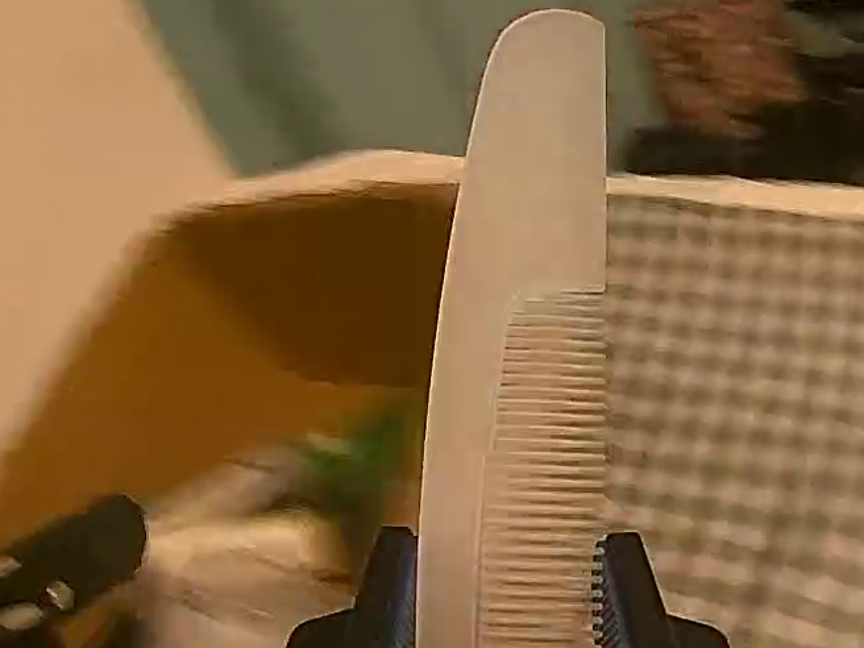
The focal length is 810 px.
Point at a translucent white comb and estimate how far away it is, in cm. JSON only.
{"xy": [510, 514], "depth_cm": 12.0}
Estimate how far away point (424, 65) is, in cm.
89.9
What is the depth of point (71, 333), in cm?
58.0
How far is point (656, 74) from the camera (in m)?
1.41
